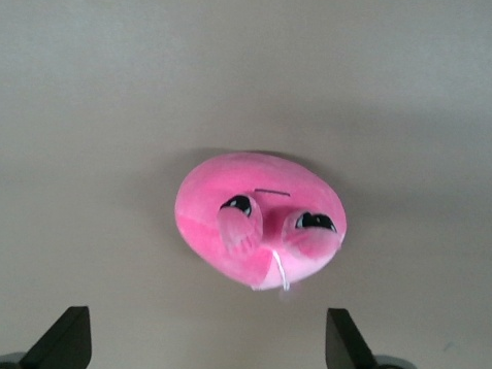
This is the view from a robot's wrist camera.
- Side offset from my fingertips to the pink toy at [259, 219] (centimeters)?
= 3 to the right
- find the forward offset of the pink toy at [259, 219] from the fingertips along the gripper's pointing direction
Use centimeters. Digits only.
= 20
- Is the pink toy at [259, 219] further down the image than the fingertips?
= no
